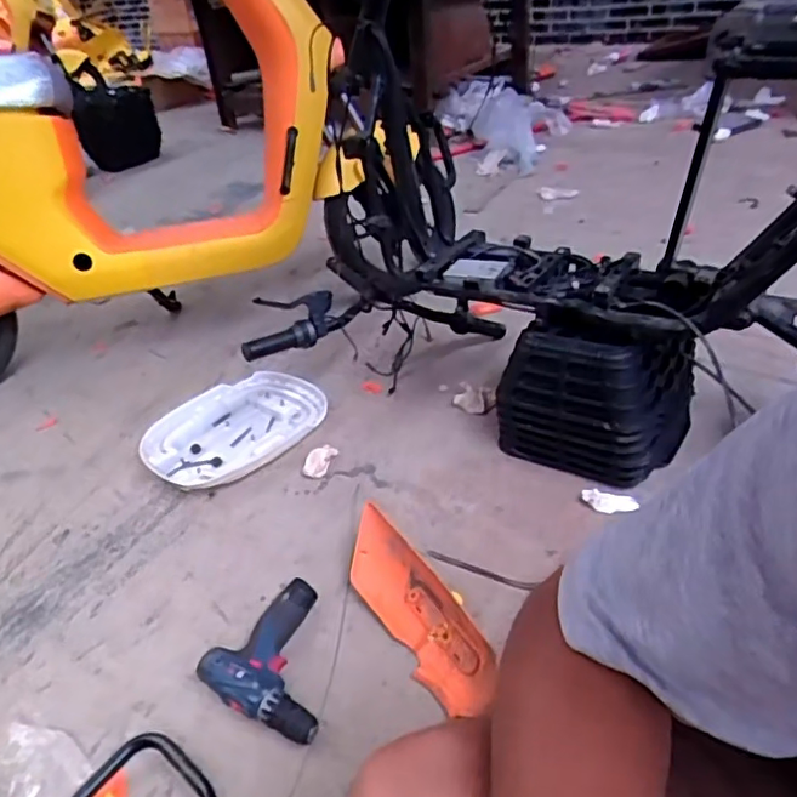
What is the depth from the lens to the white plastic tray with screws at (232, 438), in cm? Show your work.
Edge pixels: (154, 473), (313, 384)
Actual span across the line of sight ~ 37.0 cm
Apparent span = sqrt((313 - 154)**2 + (473 - 384)**2) = 182 px
Focal length ~ 690 px
Depth = focal length * actual span / apparent span = 690 * 37.0 / 182 = 140.3 cm
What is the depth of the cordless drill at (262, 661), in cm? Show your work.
Edge pixels: (297, 577), (297, 744)
Actual span across the line of sight ~ 22.3 cm
Apparent span = 744 - 577 = 167 px
Depth = focal length * actual span / apparent span = 690 * 22.3 / 167 = 92.1 cm
